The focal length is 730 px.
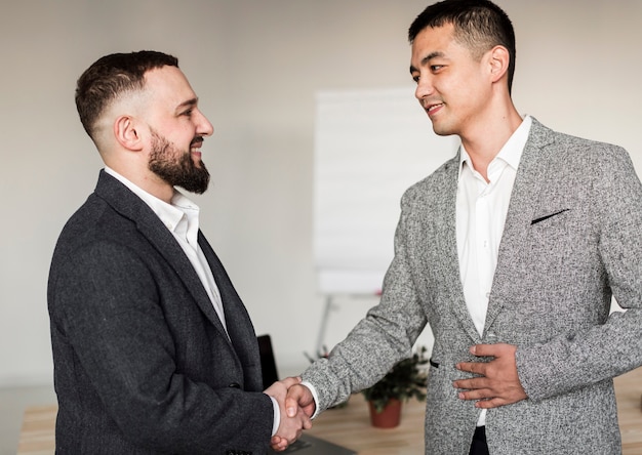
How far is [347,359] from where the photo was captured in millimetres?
2172

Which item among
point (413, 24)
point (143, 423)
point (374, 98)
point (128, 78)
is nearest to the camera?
point (143, 423)

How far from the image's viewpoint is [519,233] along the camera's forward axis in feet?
5.96

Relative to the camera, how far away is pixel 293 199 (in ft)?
17.3

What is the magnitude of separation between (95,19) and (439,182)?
3.65m

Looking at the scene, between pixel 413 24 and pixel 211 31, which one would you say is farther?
pixel 211 31

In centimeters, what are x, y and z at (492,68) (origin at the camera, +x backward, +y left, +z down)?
(-199, -47, -44)

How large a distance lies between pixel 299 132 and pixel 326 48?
63cm

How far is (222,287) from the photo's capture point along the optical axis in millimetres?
1906

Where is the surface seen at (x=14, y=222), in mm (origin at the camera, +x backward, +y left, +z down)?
(-4906, 2058, -31)

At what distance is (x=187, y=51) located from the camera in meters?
5.08

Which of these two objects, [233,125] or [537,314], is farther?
[233,125]

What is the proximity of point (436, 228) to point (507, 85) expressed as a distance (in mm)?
448

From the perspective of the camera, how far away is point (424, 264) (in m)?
2.05

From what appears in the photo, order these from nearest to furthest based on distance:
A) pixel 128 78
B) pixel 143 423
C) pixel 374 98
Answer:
pixel 143 423
pixel 128 78
pixel 374 98

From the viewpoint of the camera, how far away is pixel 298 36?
17.1 ft

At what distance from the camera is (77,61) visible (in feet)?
16.2

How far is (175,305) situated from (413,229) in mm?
774

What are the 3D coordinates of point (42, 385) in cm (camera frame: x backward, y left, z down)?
(-500, 191, 109)

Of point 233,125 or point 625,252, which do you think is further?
point 233,125

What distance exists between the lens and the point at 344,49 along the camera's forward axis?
524 centimetres

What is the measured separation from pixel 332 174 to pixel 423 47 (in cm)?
245

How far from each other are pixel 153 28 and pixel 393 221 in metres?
2.16
